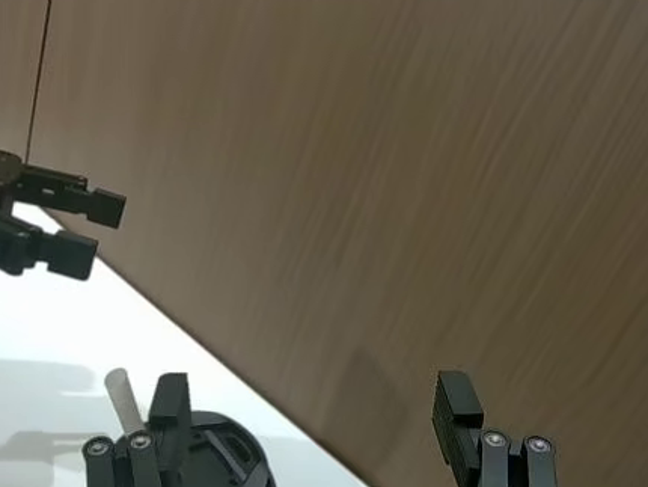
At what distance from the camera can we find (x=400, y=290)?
431 millimetres

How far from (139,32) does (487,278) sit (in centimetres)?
38.2

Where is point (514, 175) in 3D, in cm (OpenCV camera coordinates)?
(11.5, -4.1, 37.3)

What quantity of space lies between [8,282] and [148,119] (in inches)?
7.92

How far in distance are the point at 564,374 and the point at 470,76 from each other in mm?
193

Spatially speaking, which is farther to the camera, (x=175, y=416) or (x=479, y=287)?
(x=479, y=287)

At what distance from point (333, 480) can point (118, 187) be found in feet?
1.165

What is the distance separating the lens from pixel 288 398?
507 mm

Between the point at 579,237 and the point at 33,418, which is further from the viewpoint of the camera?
the point at 33,418

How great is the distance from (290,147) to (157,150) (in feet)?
0.521

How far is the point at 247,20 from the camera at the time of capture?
46.8 cm

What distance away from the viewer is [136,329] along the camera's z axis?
542 mm

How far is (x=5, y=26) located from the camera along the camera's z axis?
25.95 inches

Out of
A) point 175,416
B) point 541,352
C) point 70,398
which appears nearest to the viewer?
point 175,416

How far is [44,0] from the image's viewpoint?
0.611 metres

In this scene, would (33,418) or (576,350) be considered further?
(33,418)

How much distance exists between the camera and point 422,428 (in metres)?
0.437

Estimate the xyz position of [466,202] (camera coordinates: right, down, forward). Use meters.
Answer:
(0.091, -0.026, 0.393)

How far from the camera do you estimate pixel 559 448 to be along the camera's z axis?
381 millimetres

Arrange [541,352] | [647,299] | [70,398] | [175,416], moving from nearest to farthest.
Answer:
[175,416], [647,299], [541,352], [70,398]

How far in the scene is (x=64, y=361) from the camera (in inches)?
18.47

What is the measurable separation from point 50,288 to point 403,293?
13.28 inches

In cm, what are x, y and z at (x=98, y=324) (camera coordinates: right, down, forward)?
(-20.6, 7.5, 52.5)
